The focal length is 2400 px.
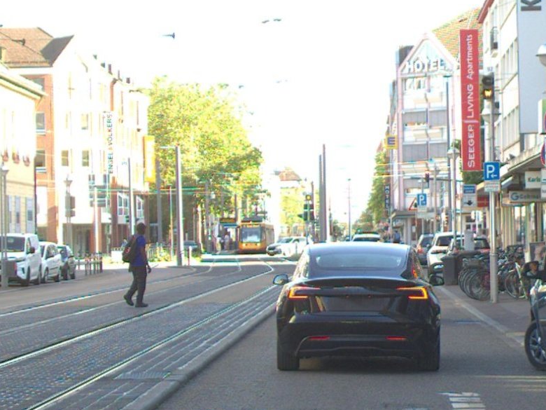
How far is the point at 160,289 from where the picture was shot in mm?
51910

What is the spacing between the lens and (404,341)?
1006 inches

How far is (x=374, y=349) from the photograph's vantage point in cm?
2588

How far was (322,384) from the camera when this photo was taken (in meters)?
25.3

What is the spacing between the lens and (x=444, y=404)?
22.5 meters

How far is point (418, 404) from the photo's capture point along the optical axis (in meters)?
22.1

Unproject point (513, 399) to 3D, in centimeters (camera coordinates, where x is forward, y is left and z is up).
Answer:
(2305, -232, -186)

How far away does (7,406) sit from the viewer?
21.0 meters

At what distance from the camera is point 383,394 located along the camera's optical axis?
77.8ft

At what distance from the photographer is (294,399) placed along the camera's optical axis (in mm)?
23019
